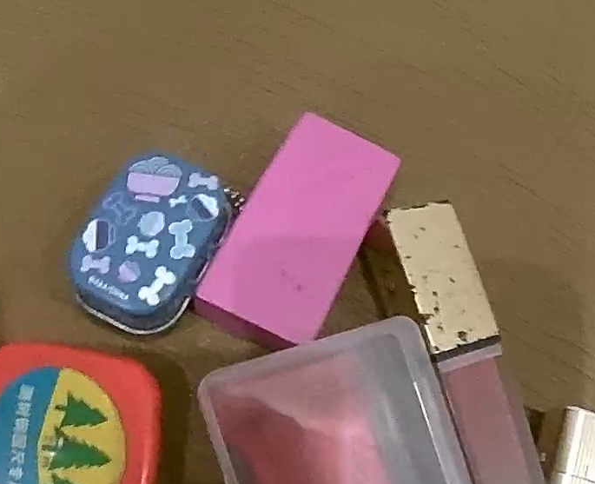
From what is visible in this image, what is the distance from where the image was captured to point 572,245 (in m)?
0.168

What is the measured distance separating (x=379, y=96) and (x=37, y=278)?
0.118m

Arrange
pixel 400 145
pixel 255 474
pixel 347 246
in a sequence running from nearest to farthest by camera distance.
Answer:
1. pixel 255 474
2. pixel 347 246
3. pixel 400 145

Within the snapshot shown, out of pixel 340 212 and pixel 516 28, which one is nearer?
pixel 340 212

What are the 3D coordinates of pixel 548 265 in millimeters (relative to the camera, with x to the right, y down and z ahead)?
(82, 5, 162)

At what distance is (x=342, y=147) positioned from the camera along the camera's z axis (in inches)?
5.43

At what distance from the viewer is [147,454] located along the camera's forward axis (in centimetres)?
9.9

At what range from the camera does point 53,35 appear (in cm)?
16.2

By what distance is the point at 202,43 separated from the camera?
0.557 ft

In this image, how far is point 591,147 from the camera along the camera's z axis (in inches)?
7.47

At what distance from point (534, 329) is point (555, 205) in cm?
4.9

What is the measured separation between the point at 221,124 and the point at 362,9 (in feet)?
0.253

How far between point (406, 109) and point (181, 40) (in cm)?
7.8

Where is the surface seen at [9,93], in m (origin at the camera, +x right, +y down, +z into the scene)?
(-0.093, -0.053, 0.151)

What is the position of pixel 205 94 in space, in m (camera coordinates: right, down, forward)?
(-0.029, -0.047, 0.162)

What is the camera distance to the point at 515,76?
0.637 ft

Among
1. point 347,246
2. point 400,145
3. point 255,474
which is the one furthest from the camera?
point 400,145

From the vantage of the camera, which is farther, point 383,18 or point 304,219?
point 383,18

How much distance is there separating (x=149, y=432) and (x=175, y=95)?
0.102m

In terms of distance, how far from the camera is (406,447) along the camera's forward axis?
0.101 metres

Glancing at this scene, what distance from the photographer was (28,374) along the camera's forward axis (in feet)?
0.333

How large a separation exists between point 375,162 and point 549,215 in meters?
0.074
